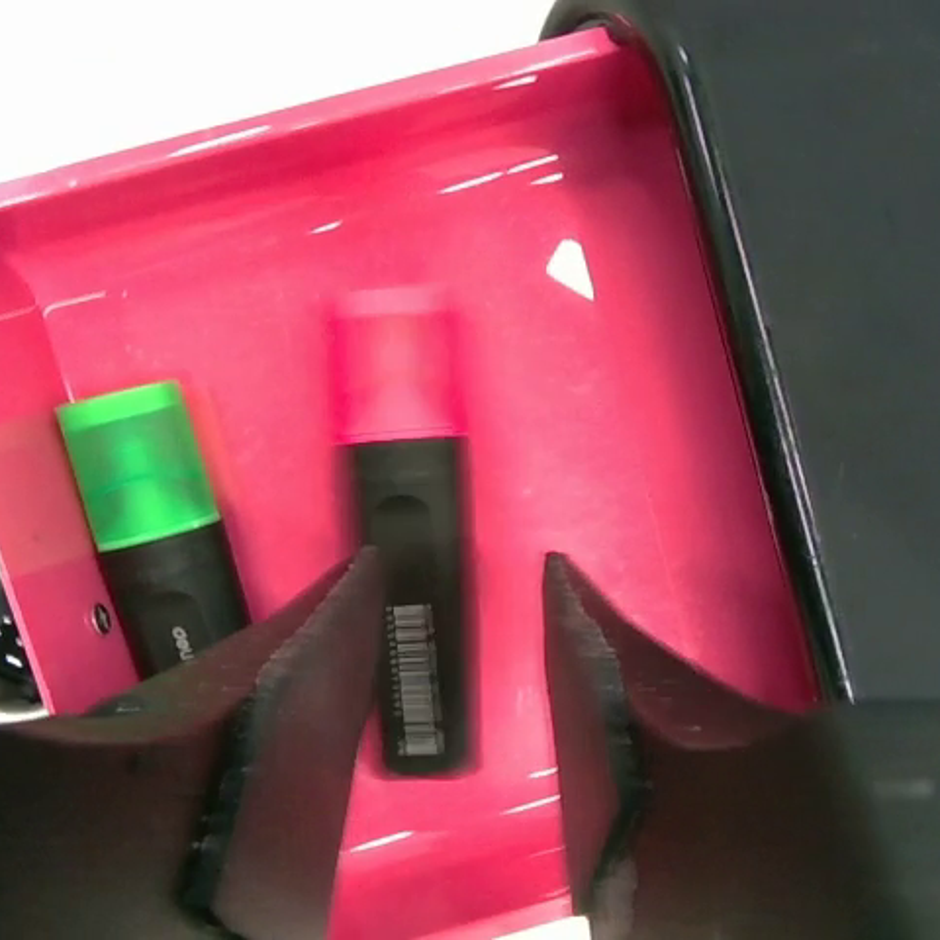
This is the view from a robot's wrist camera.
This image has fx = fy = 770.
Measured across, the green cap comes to 26 mm.
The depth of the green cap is 161 mm.
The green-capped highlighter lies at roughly 163 mm from the camera.
